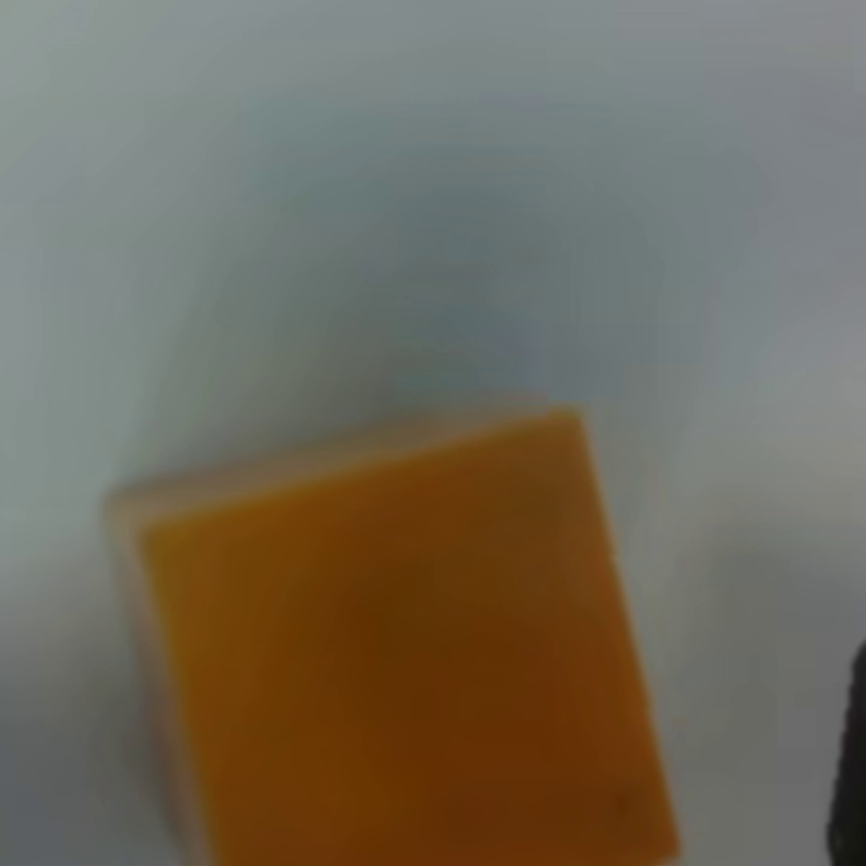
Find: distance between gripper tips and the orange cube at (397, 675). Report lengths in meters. 0.012
